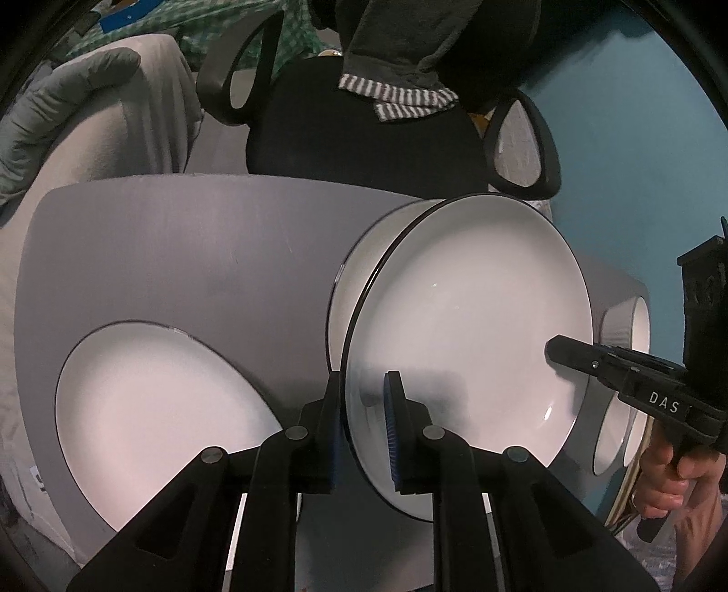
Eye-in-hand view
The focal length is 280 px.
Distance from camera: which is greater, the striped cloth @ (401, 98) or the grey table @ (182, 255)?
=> the striped cloth
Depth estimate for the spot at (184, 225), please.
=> 5.8 inches
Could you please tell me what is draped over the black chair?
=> A dark grey cloth with striped ends
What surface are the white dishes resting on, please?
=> A grey tabletop
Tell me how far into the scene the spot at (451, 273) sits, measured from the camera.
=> 5.5 inches
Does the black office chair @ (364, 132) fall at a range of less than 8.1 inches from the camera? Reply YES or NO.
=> NO
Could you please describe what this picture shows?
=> A wide-angle view from above shows white dishes with dark rims on a grey table, with black gripper fingers at the bottom, a hand holding a black tool marked "DAS" on the right, and a black chair behind the table.
